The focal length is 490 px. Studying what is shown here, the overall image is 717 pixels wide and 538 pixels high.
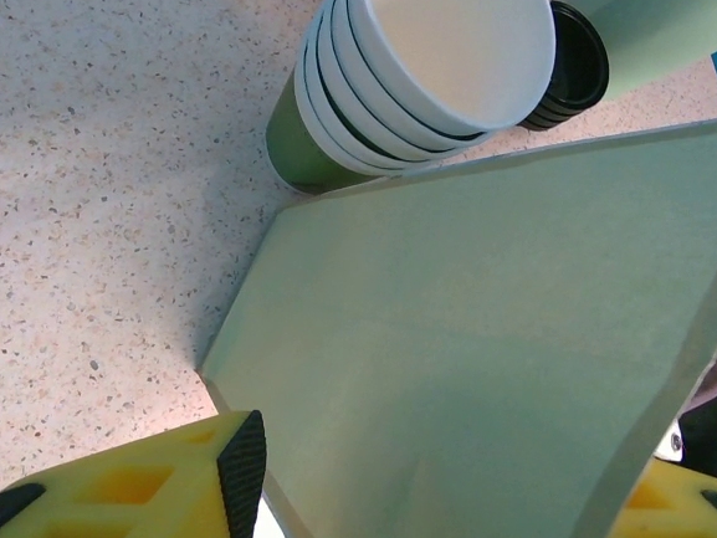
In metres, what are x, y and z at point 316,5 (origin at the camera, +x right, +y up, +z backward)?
(-0.030, 0.188, -0.340)

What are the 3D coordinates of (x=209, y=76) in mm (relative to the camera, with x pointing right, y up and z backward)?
(-94, 122, -302)

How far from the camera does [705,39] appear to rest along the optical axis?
0.36 metres

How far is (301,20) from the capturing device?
1.094 feet

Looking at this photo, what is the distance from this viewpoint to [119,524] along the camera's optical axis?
5.9cm

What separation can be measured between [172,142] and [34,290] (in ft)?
0.36

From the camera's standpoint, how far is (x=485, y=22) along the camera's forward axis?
0.19 metres

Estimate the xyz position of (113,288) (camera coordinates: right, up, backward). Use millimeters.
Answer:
(-136, -11, -269)

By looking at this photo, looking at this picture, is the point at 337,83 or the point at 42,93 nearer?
the point at 337,83

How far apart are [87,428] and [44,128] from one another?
0.536 feet

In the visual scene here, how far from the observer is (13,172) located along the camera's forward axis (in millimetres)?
253

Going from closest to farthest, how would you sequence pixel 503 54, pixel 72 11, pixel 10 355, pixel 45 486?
pixel 45 486 → pixel 503 54 → pixel 10 355 → pixel 72 11

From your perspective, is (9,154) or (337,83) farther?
(9,154)

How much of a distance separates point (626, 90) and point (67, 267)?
481 millimetres

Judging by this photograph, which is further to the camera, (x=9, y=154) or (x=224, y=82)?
(x=224, y=82)

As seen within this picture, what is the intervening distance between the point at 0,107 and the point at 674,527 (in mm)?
321

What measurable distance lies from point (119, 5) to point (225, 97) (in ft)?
0.26

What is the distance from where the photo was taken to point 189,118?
0.29 meters

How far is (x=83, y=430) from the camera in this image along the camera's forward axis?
258mm

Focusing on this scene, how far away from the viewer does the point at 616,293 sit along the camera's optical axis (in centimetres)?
8.3

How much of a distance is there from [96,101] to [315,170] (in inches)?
5.30

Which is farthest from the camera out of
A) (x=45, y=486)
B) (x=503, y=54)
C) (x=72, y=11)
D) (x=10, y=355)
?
(x=72, y=11)

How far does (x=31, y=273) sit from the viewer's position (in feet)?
0.83
